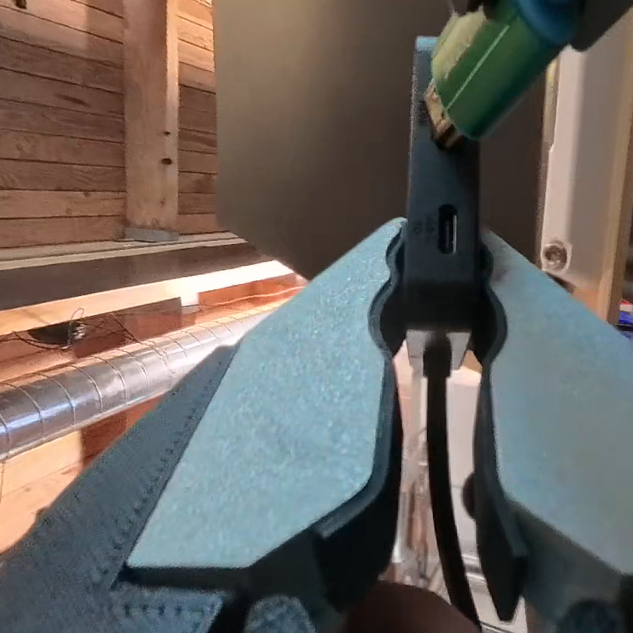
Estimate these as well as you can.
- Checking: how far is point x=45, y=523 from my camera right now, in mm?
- 78 mm
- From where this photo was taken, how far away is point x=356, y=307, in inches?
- 4.1 in
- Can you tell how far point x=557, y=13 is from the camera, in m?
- 0.074 m
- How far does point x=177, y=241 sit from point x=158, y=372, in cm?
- 100.2 cm
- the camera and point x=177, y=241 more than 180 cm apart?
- Yes
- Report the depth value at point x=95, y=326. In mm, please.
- 3335 mm
